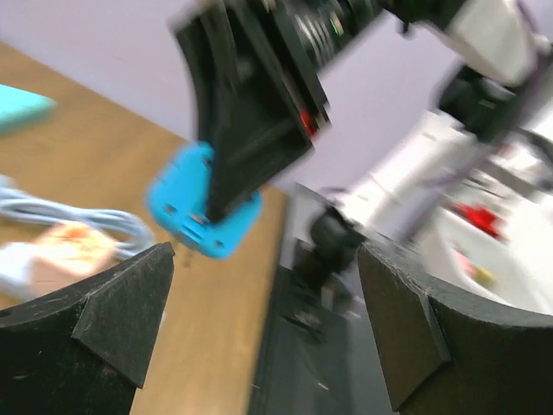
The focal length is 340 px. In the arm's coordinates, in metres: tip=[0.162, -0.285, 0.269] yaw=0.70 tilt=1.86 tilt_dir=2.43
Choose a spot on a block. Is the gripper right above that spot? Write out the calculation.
Block: pixel (73, 251)
Going straight down, the gripper lands: below the image
Offset right in the image ≈ -0.117 m
Offset up in the image ≈ 0.125 m
Image right, in the arm's axes = (cos(yaw), sin(yaw)) = (cos(0.70), sin(0.70)) = (0.765, 0.644)
Image up, in the arm's axes = (-sin(yaw), cos(yaw)) = (-0.644, 0.765)
Move = offset right * image right + offset up * image up = -0.117 * (0.765, 0.644) + 0.125 * (-0.644, 0.765) = (-0.170, 0.020) m
New position = tip + move = (0.162, -0.285) + (-0.170, 0.020) = (-0.008, -0.265) m
Distance to move = sqrt((-0.170)^2 + 0.020^2) = 0.171 m
Lined up (within 0.02 m)? 0.171 >= 0.02, so no
